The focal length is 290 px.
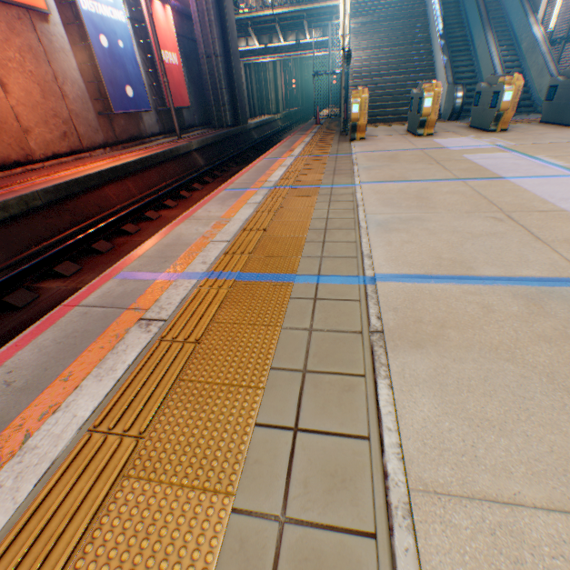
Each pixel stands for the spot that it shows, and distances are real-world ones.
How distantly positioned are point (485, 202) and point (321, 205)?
6.69 ft

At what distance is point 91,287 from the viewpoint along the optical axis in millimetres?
2634

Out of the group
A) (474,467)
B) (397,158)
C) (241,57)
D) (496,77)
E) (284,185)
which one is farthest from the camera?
(241,57)

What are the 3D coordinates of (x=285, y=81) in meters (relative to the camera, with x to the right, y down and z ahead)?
(0.01, -29.40, 41.77)

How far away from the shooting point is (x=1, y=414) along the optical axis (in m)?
1.56

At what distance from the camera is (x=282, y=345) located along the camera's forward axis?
1.82 meters

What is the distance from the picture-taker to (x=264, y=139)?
2028 centimetres

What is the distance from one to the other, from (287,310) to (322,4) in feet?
77.8

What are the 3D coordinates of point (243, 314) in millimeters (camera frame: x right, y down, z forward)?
(-302, 210, 2106)

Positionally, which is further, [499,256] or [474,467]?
[499,256]

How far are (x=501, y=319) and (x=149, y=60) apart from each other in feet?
61.0

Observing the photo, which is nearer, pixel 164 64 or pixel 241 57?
pixel 164 64

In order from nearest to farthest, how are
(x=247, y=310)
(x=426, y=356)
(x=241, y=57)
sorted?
(x=426, y=356)
(x=247, y=310)
(x=241, y=57)

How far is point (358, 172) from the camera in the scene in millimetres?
5493

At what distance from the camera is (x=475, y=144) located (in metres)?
7.08

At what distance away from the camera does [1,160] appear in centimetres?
824

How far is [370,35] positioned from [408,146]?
42.1 ft

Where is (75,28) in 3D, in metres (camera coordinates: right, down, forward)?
(-7.48, -9.14, 10.31)

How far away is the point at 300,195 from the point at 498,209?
2.60m

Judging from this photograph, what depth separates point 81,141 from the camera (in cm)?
1072

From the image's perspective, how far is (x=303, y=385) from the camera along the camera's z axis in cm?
155

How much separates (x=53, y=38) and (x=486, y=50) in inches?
671
